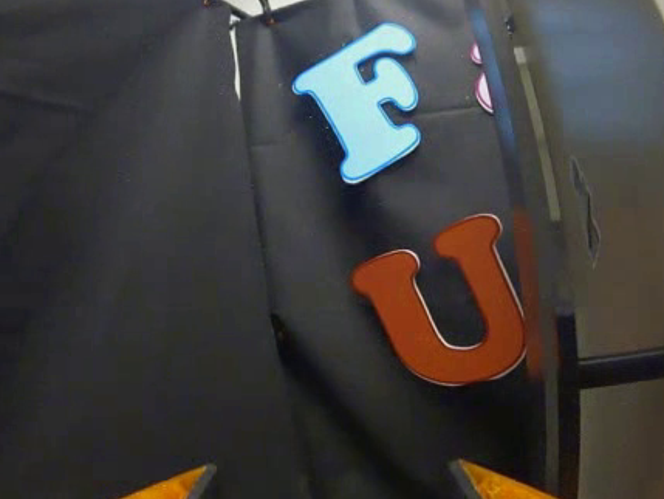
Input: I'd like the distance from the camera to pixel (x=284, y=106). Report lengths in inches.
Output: 41.0
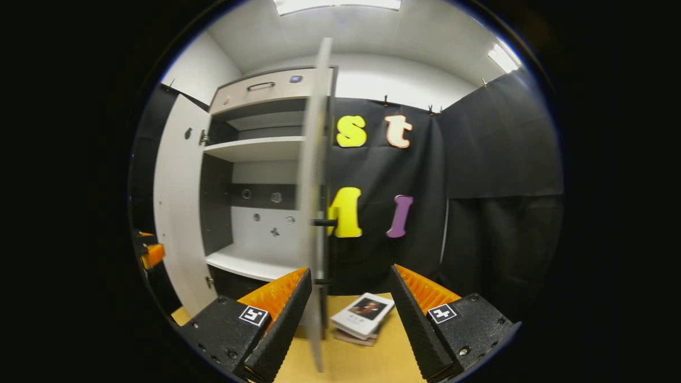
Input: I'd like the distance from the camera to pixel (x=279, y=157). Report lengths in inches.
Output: 26.4
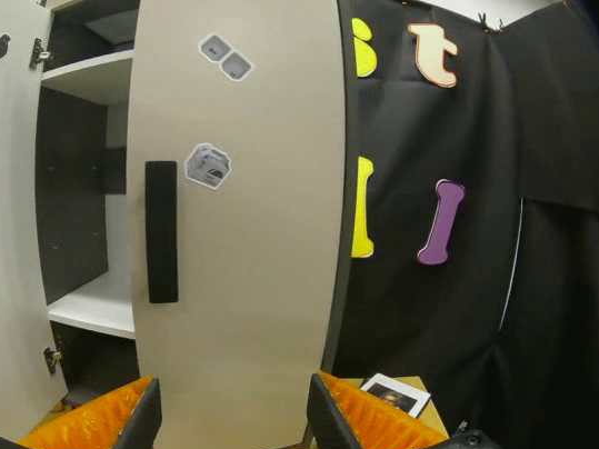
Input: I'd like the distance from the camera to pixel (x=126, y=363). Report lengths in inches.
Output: 23.5
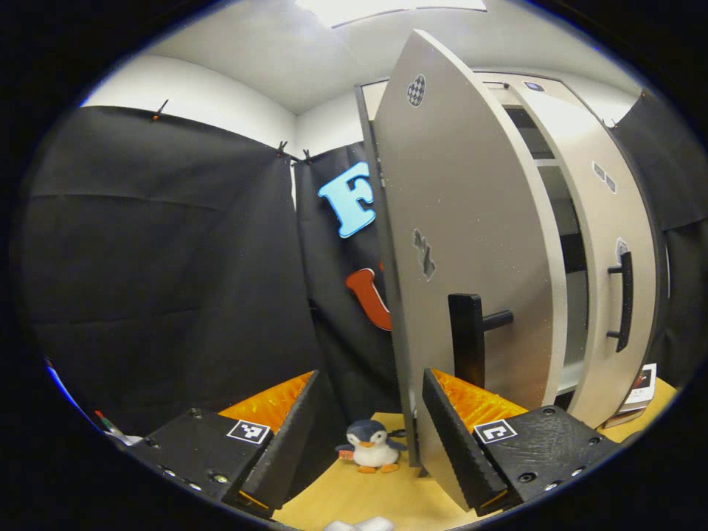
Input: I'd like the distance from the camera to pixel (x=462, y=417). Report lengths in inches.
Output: 2.9
